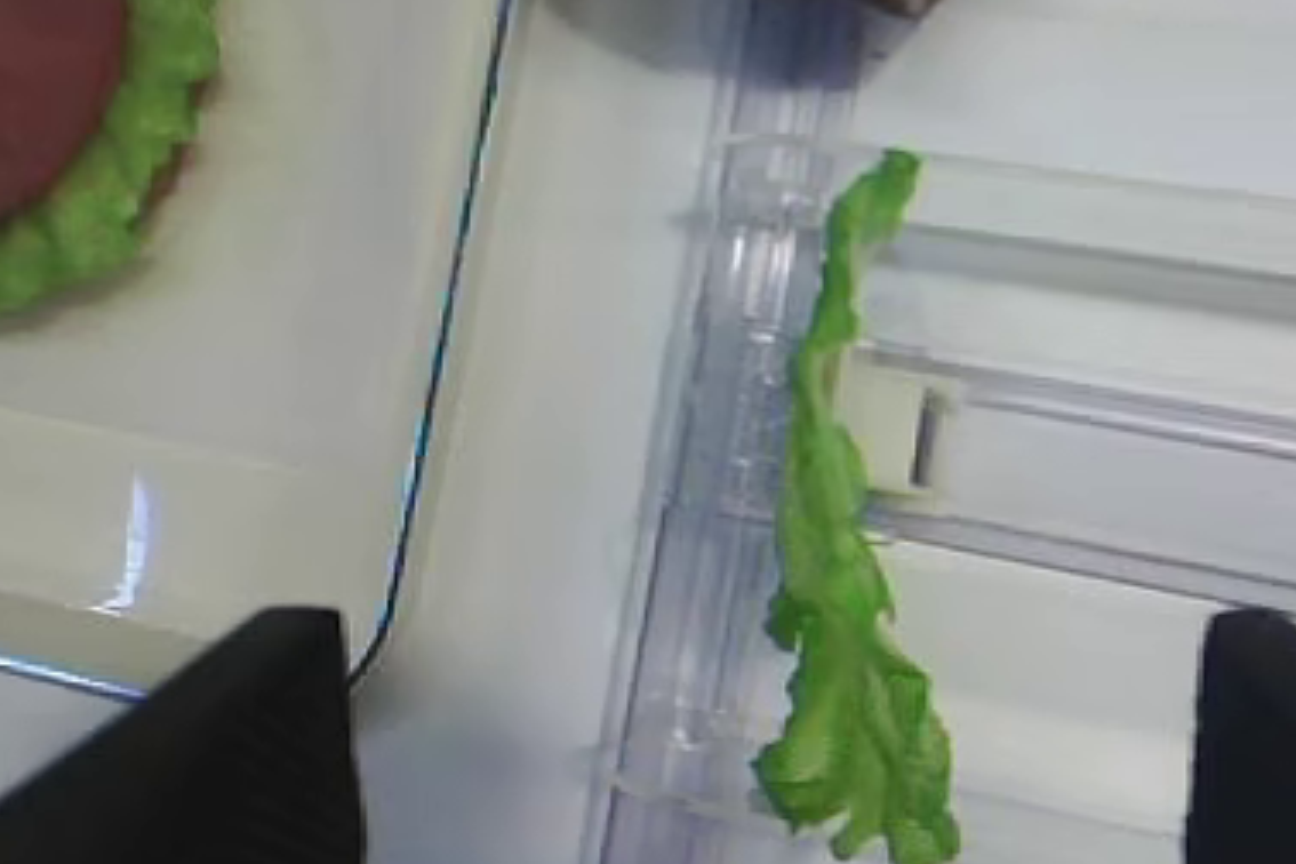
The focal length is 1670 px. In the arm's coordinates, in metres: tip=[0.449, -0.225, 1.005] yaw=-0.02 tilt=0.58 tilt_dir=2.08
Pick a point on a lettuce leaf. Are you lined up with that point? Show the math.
Lettuce leaf: pixel (848, 574)
Going straight down, the gripper lands at: (1109, 605)
Offset right in the image: about -0.020 m
Offset up in the image: about 0.008 m
Image right, in the arm's axes = (cos(yaw), sin(yaw)) = (cos(-0.02), sin(-0.02)) = (1.000, -0.020)
Image up, in the arm's axes = (-sin(yaw), cos(yaw)) = (0.020, 1.000)
Move = offset right * image right + offset up * image up = -0.020 * (1.000, -0.020) + 0.008 * (0.020, 1.000) = (-0.020, 0.008) m
Target = tip + move = (0.449, -0.225) + (-0.020, 0.008) = (0.429, -0.217) m
Length of the move = sqrt((-0.020)^2 + 0.008^2) = 0.022 m
Lined up (within 0.02 m)? 0.022 >= 0.02, so no
